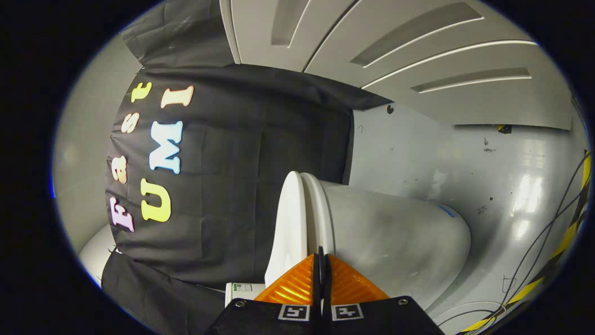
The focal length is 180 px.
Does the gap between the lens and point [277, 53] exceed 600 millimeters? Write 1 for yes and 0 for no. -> 0
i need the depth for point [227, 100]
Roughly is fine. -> about 1078 millimeters
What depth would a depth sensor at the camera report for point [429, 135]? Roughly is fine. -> about 518 millimeters
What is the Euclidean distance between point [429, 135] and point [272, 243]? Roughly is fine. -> about 1065 millimeters
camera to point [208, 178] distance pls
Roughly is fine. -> about 1040 millimeters
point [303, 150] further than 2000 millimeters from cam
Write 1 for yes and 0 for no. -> 0
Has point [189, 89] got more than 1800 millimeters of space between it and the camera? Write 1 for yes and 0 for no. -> 0
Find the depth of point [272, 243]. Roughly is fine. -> about 1053 millimeters
